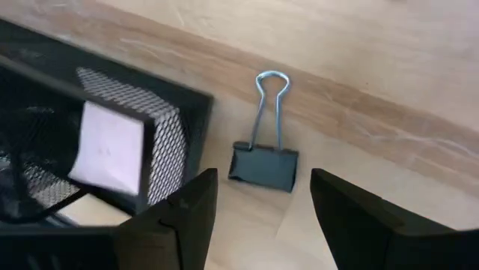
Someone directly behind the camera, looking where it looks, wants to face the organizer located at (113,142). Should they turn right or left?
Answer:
left
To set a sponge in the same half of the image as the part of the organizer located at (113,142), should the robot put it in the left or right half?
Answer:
left
